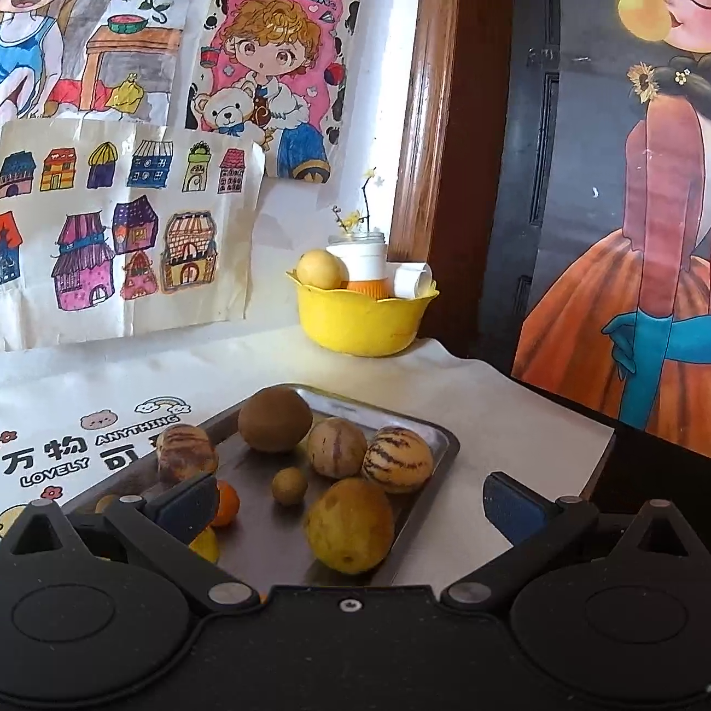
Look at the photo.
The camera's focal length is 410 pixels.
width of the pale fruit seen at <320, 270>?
60 mm.
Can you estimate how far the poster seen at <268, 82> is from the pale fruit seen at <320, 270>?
294 mm.
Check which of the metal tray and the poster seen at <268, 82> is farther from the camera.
The poster.
